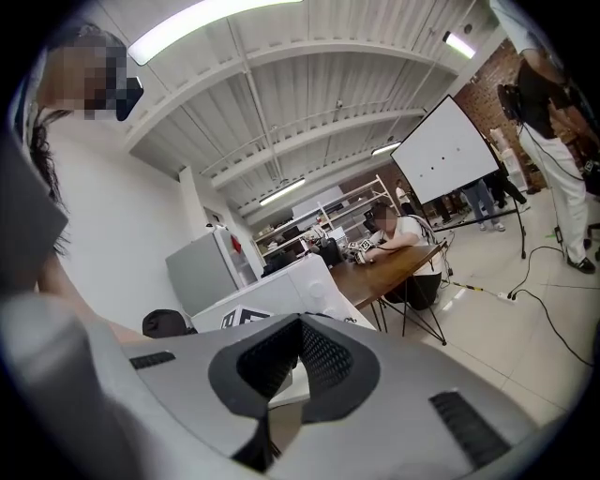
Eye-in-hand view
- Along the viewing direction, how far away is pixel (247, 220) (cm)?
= 396
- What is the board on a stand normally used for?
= Writing or displaying information
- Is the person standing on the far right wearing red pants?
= No, the pants on the person at the far right are white.
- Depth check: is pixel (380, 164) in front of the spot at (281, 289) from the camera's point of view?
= No
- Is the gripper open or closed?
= The gripper is partly open, with a gap between its black jaws.
